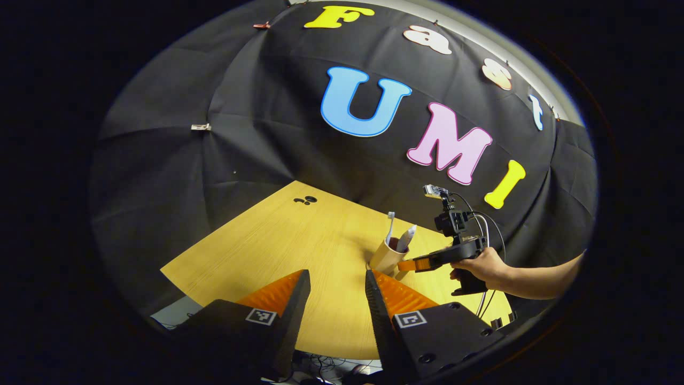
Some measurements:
distance between the surface at column 462, row 90 and the surface at column 426, row 169	46.7 cm
measured distance the surface at column 217, row 278 to the surface at column 285, row 77	82.2 cm
spatial distance the surface at column 423, row 170 to the surface at column 459, row 193	24.6 cm
